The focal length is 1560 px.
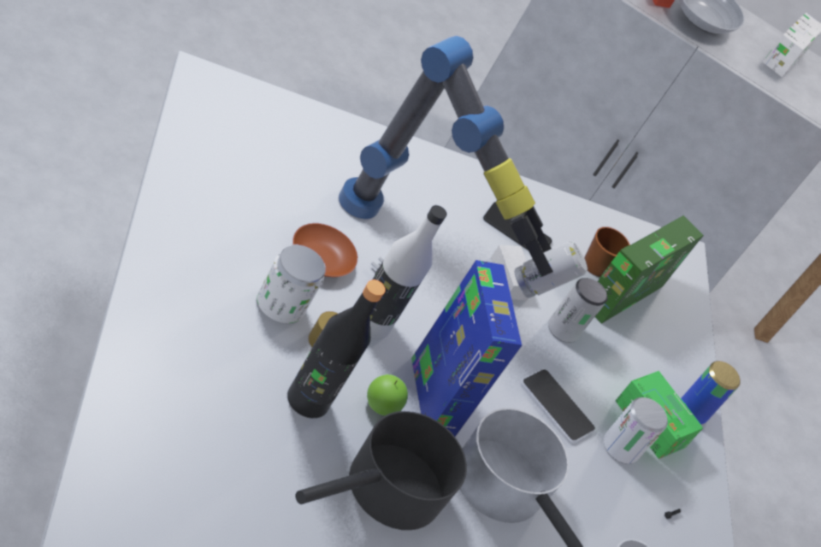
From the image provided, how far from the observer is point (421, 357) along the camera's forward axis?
2.71m

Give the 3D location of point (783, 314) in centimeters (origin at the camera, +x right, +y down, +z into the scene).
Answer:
(107.5, 11.7, 448.4)

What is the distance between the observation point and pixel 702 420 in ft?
9.60

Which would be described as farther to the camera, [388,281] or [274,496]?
[388,281]

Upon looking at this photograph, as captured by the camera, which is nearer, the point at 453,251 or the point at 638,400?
the point at 638,400

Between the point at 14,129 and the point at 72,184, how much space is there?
214 millimetres

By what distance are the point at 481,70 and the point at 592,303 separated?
215.5 centimetres

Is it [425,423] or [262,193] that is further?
[262,193]

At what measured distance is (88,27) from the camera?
4.29m

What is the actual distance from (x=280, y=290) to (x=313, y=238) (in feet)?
0.77

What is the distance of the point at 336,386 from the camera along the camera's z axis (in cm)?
251.8

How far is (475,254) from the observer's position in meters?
3.00

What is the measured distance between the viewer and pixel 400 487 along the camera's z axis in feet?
8.36

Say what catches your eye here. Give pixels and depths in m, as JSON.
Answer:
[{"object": "jar", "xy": [562, 267], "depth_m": 2.691}]

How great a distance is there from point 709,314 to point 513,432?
2.220 feet

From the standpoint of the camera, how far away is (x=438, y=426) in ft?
8.37

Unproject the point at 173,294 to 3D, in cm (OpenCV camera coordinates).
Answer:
(-40.0, 3.5, 262.8)

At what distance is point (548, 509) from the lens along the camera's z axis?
8.272ft
